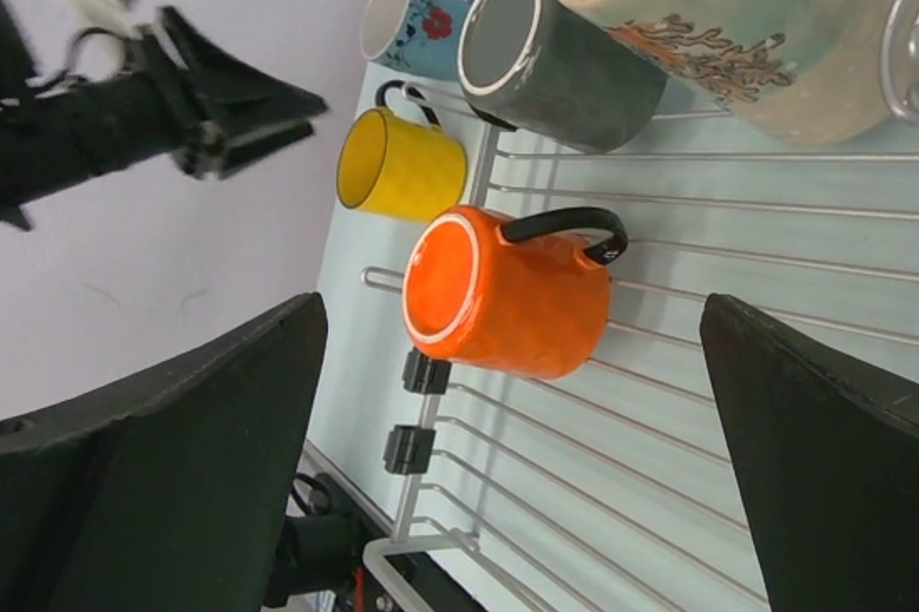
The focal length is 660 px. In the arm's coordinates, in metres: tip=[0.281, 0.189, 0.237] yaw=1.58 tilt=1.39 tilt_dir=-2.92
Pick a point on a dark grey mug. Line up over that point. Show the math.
Dark grey mug: at (538, 69)
Going straight down, the gripper lands at: (910, 394)
Offset right in the picture ~ -0.086 m
Offset up in the picture ~ 0.156 m
Picture right, in the arm's axes = (cos(yaw), sin(yaw)) = (cos(1.58), sin(1.58)) = (-0.009, 1.000)
Picture up, in the arm's axes = (-sin(yaw), cos(yaw)) = (-1.000, -0.009)
Move = offset right * picture right + offset up * picture up = -0.086 * (-0.009, 1.000) + 0.156 * (-1.000, -0.009) = (-0.155, -0.087) m
New position = tip + move = (0.281, 0.189) + (-0.155, -0.087) = (0.126, 0.102) m
Distance to move = sqrt((-0.155)**2 + (-0.087)**2) = 0.178 m
Lined up already (within 0.02 m)? 0.178 >= 0.02, so no
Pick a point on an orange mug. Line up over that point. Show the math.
Orange mug: at (508, 295)
Going straight down, the gripper lands at: (910, 394)
Offset right in the picture ~ -0.129 m
Offset up in the picture ~ 0.053 m
Picture right, in the arm's axes = (cos(yaw), sin(yaw)) = (cos(1.58), sin(1.58)) = (-0.009, 1.000)
Picture up, in the arm's axes = (-sin(yaw), cos(yaw)) = (-1.000, -0.009)
Move = offset right * picture right + offset up * picture up = -0.129 * (-0.009, 1.000) + 0.053 * (-1.000, -0.009) = (-0.052, -0.129) m
New position = tip + move = (0.281, 0.189) + (-0.052, -0.129) = (0.229, 0.060) m
Distance to move = sqrt((-0.052)**2 + (-0.129)**2) = 0.139 m
Lined up already (within 0.02 m)? 0.139 >= 0.02, so no
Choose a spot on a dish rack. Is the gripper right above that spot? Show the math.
Dish rack: at (580, 494)
Going straight down, the gripper lands at: (910, 394)
Offset right in the picture ~ -0.201 m
Offset up in the picture ~ -0.035 m
Picture right, in the arm's axes = (cos(yaw), sin(yaw)) = (cos(1.58), sin(1.58)) = (-0.009, 1.000)
Picture up, in the arm's axes = (-sin(yaw), cos(yaw)) = (-1.000, -0.009)
Move = offset right * picture right + offset up * picture up = -0.201 * (-0.009, 1.000) + (-0.035) * (-1.000, -0.009) = (0.037, -0.201) m
New position = tip + move = (0.281, 0.189) + (0.037, -0.201) = (0.318, -0.012) m
Distance to move = sqrt(0.037**2 + (-0.201)**2) = 0.204 m
Lined up (within 0.02 m)? 0.204 >= 0.02, so no
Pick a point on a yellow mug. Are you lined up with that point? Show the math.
Yellow mug: at (400, 169)
Going straight down, the gripper lands at: (910, 394)
Offset right in the picture ~ -0.311 m
Offset up in the picture ~ 0.212 m
Picture right, in the arm's axes = (cos(yaw), sin(yaw)) = (cos(1.58), sin(1.58)) = (-0.009, 1.000)
Picture up, in the arm's axes = (-sin(yaw), cos(yaw)) = (-1.000, -0.009)
Move = offset right * picture right + offset up * picture up = -0.311 * (-0.009, 1.000) + 0.212 * (-1.000, -0.009) = (-0.209, -0.313) m
New position = tip + move = (0.281, 0.189) + (-0.209, -0.313) = (0.072, -0.124) m
Distance to move = sqrt((-0.209)**2 + (-0.313)**2) = 0.376 m
Lined up (within 0.02 m)? 0.376 >= 0.02, so no
